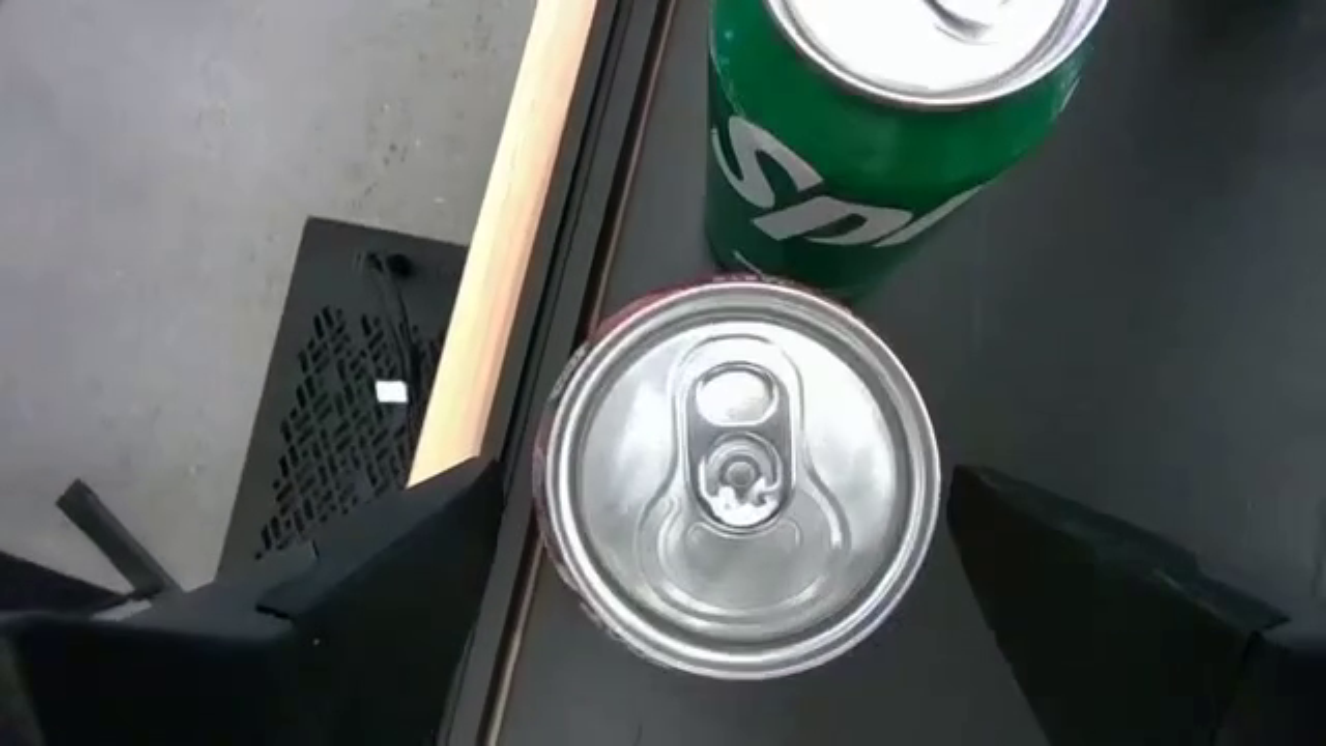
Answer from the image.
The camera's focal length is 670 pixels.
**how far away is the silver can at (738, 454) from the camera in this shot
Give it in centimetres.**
roughly 8.4 centimetres

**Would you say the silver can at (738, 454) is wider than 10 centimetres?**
no

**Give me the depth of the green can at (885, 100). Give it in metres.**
roughly 0.095 metres

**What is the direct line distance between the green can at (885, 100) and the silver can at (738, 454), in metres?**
roughly 0.055 metres

